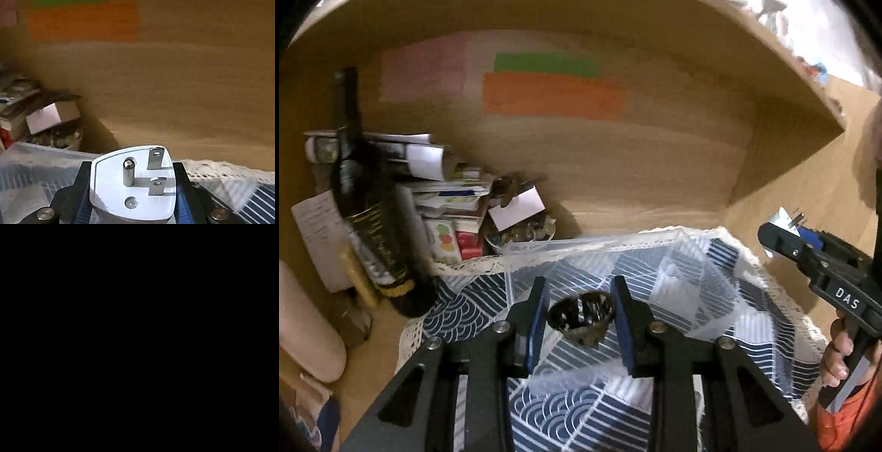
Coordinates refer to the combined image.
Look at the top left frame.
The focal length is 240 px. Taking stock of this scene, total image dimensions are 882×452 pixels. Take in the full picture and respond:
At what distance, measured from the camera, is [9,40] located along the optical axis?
1.334 feet

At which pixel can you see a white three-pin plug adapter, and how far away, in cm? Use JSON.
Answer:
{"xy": [133, 188], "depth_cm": 10.5}

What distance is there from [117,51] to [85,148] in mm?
210

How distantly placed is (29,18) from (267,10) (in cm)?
39.2

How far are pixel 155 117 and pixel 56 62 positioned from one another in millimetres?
201

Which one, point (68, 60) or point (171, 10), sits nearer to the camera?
point (171, 10)

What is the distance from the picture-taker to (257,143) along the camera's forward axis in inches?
14.44

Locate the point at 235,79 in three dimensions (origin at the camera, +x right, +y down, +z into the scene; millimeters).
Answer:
(148, -49, 332)

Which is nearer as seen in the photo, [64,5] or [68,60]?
[64,5]

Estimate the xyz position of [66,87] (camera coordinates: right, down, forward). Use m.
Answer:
(-0.130, -0.046, 0.420)

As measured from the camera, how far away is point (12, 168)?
352mm

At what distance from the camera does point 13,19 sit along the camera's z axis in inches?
15.11

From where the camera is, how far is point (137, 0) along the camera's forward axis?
12.55 inches

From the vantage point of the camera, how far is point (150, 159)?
0.368 feet

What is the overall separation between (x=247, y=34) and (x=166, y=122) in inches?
7.65

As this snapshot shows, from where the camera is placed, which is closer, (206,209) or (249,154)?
(206,209)

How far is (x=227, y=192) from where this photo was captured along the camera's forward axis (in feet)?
1.055

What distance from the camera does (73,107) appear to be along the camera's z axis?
0.414 metres
